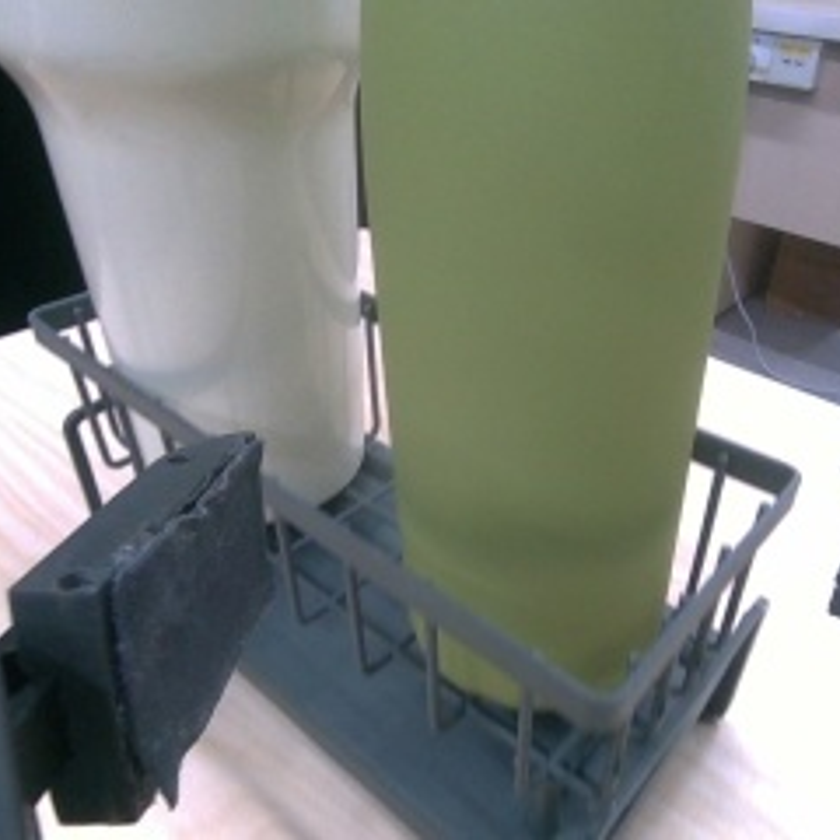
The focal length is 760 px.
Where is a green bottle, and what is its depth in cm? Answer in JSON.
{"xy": [554, 106], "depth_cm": 10.9}
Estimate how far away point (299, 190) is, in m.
0.201
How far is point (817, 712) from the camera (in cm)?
25.1
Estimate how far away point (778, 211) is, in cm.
165.3
